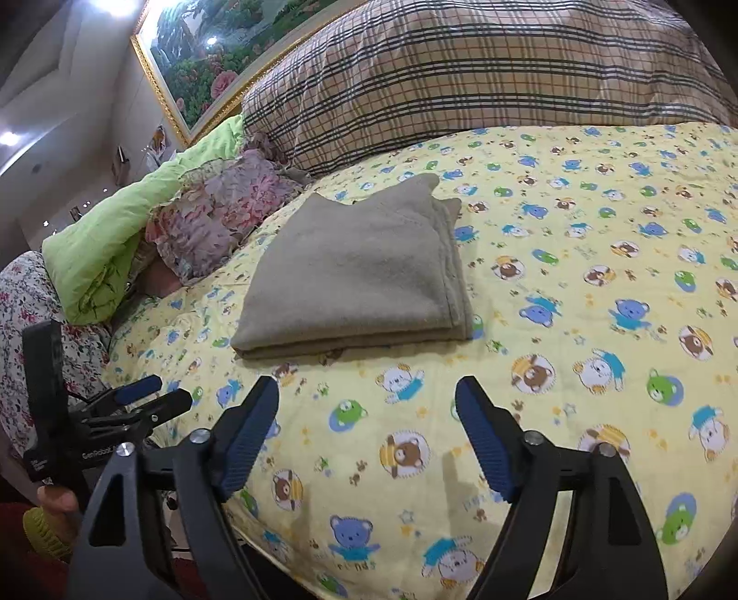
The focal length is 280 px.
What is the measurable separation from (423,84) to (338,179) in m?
0.30

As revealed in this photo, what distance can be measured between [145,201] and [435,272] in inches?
26.46

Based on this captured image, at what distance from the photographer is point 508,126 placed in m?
0.42

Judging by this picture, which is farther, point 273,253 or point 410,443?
point 273,253

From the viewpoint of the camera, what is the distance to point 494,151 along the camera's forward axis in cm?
40.0

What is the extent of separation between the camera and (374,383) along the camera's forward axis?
0.21 meters

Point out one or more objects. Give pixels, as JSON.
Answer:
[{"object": "framed painting", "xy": [222, 51]}]

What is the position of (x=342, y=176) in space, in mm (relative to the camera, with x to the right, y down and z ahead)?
(-55, -307, 631)

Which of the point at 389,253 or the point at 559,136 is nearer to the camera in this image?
the point at 389,253

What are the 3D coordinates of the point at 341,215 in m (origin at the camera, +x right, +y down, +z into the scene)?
(-0.030, -0.109, 0.334)

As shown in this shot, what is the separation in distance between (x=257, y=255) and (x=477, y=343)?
18.98 inches

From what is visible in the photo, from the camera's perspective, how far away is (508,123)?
0.43 m

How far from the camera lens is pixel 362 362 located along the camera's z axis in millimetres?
228

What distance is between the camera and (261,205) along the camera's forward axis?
0.66 m

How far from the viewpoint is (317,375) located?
0.23 meters

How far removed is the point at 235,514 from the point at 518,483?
22.7cm

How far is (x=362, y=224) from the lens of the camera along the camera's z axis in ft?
0.96
